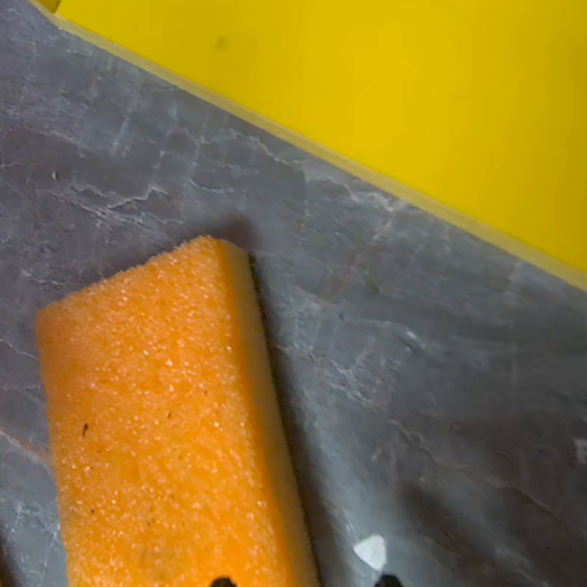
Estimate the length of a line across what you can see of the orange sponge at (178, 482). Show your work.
Real size: about 7.0 cm
Edge pixels: (59, 500), (291, 466)
Size in the image = sqrt((291 - 59)^2 + (500 - 466)^2) = 234 px
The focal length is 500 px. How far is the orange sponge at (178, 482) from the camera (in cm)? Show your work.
Depth = focal length * real size / size in the image = 500 * 7.0 / 234 = 15.0 cm
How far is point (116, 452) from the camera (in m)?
0.148
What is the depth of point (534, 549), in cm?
12.5
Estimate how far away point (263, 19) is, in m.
0.160
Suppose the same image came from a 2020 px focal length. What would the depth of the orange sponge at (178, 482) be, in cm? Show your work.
Depth = focal length * real size / size in the image = 2020 * 7.0 / 234 = 60.4 cm
